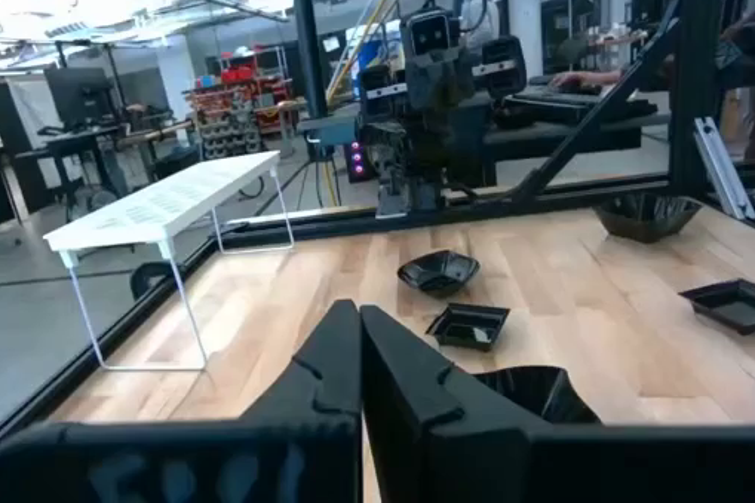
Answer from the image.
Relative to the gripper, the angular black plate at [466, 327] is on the right.
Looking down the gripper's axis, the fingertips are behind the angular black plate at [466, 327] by twenty-eight centimetres.
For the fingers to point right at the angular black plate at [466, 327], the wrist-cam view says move down.
